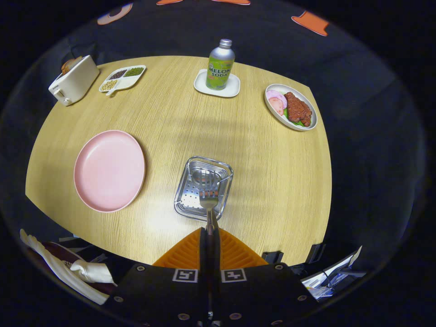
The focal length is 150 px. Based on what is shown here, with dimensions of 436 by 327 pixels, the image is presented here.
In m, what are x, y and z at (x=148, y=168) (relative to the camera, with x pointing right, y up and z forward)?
(-0.150, -0.012, 0.297)

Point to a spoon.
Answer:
(201,176)

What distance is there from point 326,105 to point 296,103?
1.414ft

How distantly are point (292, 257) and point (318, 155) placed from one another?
336 millimetres

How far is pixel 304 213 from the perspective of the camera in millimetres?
314

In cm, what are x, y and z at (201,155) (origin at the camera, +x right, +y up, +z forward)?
(-3.7, 2.1, 32.4)

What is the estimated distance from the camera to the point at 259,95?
402 millimetres

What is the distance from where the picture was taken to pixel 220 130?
13.65 inches

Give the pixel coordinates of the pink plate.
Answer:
(109, 170)

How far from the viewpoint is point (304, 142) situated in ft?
1.235

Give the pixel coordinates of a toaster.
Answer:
[73, 79]

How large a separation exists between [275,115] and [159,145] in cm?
31.1

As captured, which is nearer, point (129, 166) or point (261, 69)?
point (129, 166)

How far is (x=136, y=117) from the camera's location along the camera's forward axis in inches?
12.88

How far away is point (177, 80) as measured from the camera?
1.243ft

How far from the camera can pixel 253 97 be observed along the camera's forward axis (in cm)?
39.5

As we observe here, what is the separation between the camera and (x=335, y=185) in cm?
39.0

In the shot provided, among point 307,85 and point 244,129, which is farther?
point 307,85

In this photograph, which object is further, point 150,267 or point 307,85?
point 307,85

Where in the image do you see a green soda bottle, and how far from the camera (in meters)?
[219,64], 0.274 meters

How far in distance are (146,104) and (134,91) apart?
3.61 inches

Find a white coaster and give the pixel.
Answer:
[234, 88]

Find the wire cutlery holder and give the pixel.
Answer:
(193, 199)
